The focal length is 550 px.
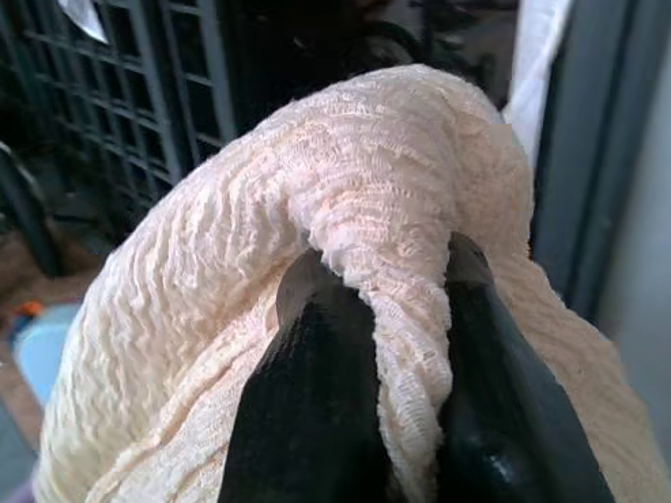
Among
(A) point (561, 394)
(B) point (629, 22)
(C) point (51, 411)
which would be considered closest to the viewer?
(A) point (561, 394)

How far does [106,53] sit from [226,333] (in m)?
1.316

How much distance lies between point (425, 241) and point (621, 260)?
65.2cm

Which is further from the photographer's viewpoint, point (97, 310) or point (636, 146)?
point (636, 146)

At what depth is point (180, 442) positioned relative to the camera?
0.096 metres

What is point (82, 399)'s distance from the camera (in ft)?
0.401

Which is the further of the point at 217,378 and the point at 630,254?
the point at 630,254

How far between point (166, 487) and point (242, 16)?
106.9cm

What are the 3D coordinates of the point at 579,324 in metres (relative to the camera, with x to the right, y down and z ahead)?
(0.054, 0.016, 0.122)

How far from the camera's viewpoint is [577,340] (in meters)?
0.117

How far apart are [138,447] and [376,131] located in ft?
0.249

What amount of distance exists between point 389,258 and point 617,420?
0.235 feet

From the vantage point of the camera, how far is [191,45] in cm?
104.3

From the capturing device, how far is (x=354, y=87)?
9.3cm

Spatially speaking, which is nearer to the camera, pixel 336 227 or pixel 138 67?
pixel 336 227

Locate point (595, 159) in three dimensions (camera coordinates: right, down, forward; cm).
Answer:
(27.4, -9.7, 57.5)

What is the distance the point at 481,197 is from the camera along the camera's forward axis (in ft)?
0.370

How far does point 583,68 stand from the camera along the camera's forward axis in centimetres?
52.6

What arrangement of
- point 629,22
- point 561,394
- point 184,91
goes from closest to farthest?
1. point 561,394
2. point 629,22
3. point 184,91

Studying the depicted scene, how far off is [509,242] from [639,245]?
0.573 meters

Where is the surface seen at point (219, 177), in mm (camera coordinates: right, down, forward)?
(-20, -13, 97)

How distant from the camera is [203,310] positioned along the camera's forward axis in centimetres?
10.4

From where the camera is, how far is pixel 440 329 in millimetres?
61
